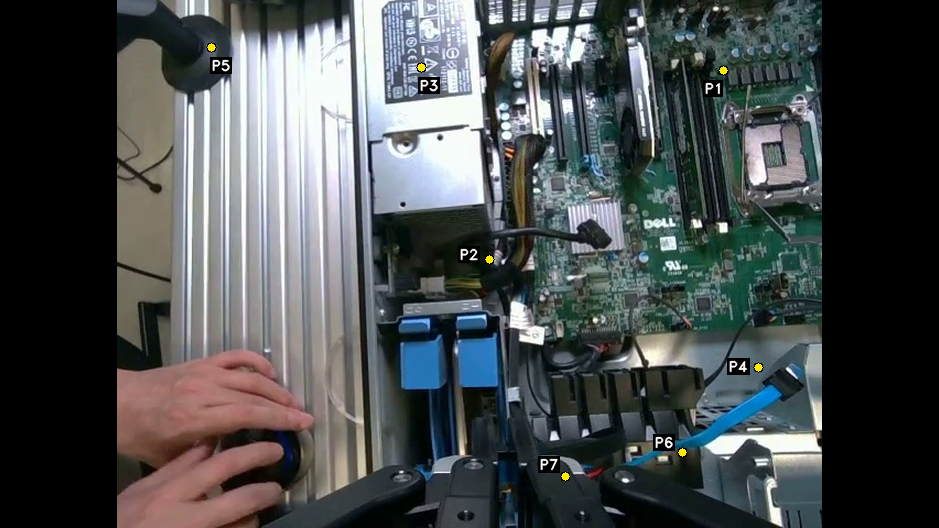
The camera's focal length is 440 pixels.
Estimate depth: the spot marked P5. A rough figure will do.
Roughly 0.45 meters.

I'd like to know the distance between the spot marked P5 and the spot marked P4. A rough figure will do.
Roughly 0.62 meters.

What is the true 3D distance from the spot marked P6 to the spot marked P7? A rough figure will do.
Roughly 0.22 meters.

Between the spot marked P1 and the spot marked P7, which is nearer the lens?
The spot marked P7.

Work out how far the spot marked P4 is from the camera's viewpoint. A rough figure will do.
Roughly 0.36 meters.

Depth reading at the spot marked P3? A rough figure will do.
Roughly 0.25 meters.

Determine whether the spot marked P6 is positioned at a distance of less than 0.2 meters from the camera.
Nope.

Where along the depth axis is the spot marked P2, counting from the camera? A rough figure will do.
Roughly 0.38 meters.

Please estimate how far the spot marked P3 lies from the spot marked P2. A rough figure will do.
Roughly 0.18 meters.

